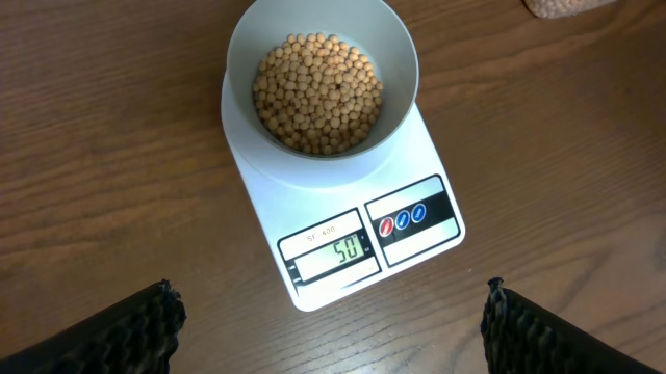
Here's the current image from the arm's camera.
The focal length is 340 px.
How far off is point x=392, y=199 from whoever took this picture?
26.9 centimetres.

What is the range offset of point x=122, y=109 behind the bowl at x=401, y=62?
4.6 centimetres.

Would you say the scale at x=427, y=165 sits under 50 centimetres away from the camera? Yes or no?
Yes.

The bowl at x=401, y=62 is how far from the scale at x=427, y=165?
8.6 centimetres.

Depth estimate for point x=182, y=60, please.
28.4 centimetres.

What's the camera's distance to point x=187, y=57?
28.5 centimetres.

Compute the depth of point x=47, y=327 in camera coordinates.
25.1 centimetres.

